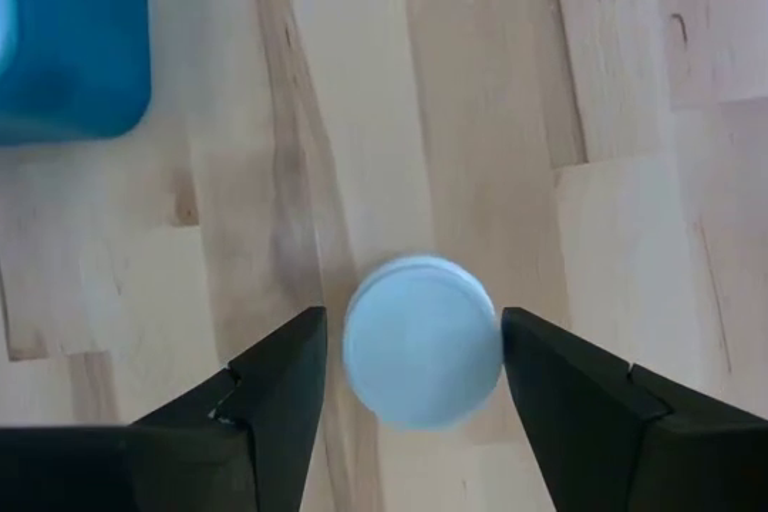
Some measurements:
**where's the white pill bottle from the tool tip, lateral vertical and depth**
1 millimetre left, 1 millimetre down, 9 millimetres back

